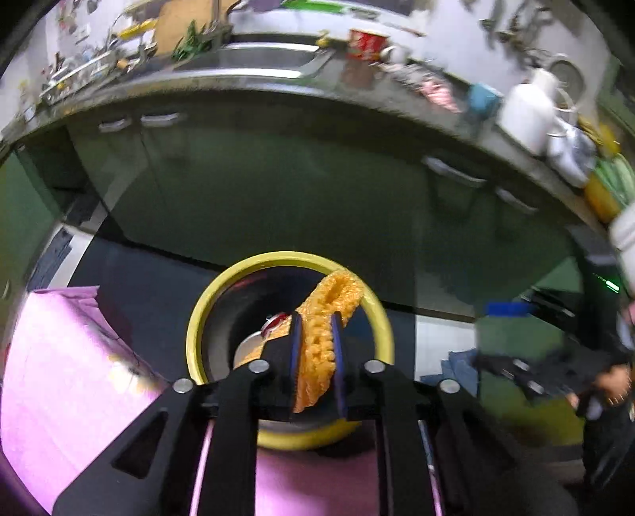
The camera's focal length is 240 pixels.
Prompt: Estimate the camera's range to the yellow-rimmed black bin at (199, 318). I need it in centimetres.
Response: 24.8 cm

Prompt: Q: distance between the sink at (258, 60) and the surface at (494, 367) (centimetres)?
Response: 75.1 cm

Prompt: I'd like the distance from the camera to the sink at (258, 60). I need it in centimetres.
Response: 46.7 cm

Prompt: What's the range from the camera to the surface at (345, 229) (centimetres)?
Response: 62.7 cm

Prompt: which is nearer, the surface at (494, 367) or the surface at (465, 349)
Response: The surface at (494, 367)

